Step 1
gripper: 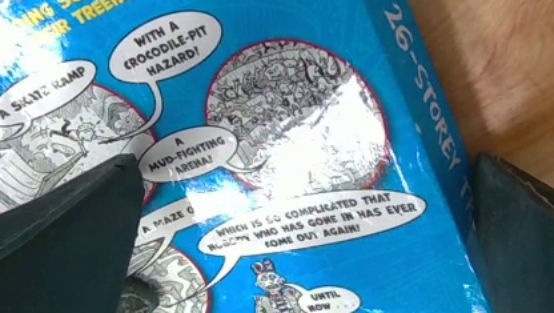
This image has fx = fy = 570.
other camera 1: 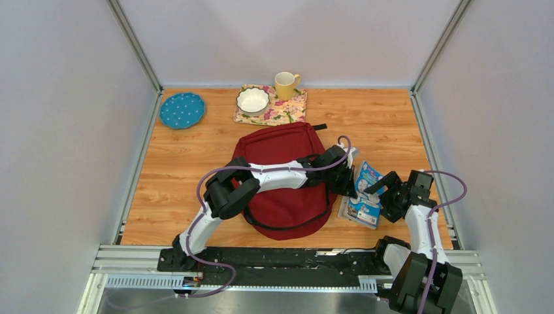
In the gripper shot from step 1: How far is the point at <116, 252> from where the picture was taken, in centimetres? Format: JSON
{"result_cm": 13.1}

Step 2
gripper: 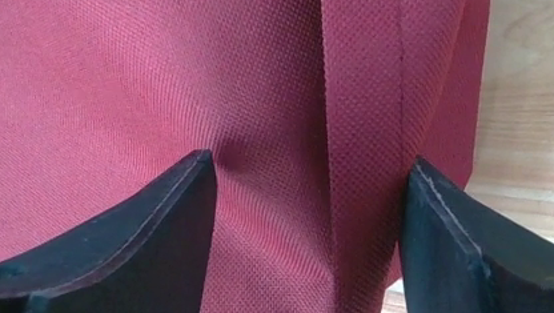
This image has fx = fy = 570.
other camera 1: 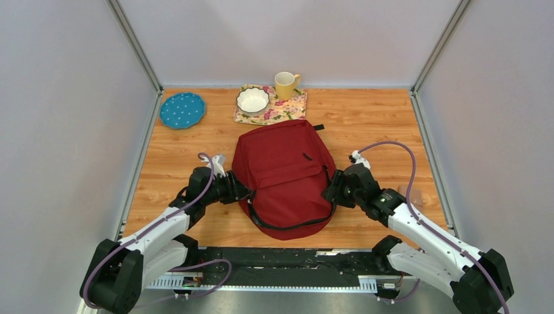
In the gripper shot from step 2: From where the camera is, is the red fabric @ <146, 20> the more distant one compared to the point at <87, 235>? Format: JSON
{"result": true}

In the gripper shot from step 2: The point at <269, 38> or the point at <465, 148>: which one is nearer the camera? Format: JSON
{"result": "point at <269, 38>"}

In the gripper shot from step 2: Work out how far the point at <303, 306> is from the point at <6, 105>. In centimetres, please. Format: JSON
{"result_cm": 12.5}

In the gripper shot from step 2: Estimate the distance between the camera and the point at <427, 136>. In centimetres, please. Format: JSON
{"result_cm": 14.2}

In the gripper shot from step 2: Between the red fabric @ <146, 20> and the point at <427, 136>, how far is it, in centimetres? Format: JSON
{"result_cm": 7.8}

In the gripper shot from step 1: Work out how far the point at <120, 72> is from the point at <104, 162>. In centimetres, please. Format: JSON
{"result_cm": 2.4}

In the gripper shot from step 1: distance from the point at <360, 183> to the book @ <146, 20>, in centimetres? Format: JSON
{"result_cm": 6.2}

